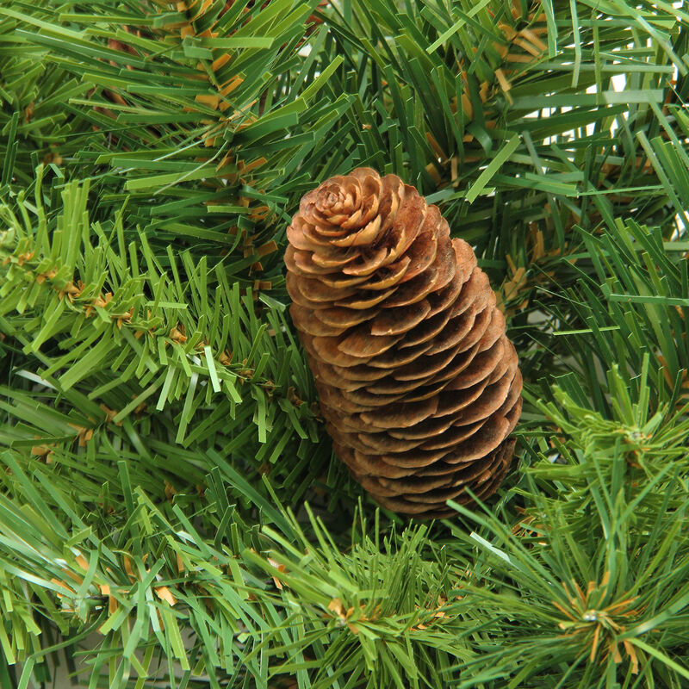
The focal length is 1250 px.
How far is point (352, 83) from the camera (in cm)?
26.3
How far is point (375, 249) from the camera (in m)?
0.228
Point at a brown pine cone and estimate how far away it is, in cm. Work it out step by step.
Location: (401, 344)
Opposite edges: (342, 176), (458, 501)
Size in the image = √((458 - 342)² + (501 - 176)²) = 345 px
True size ≈ 6.4 cm
Distance = focal length · true size / size in the image = 1250 · 6.4 / 345 = 23.2 cm
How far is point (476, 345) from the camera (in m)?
0.232
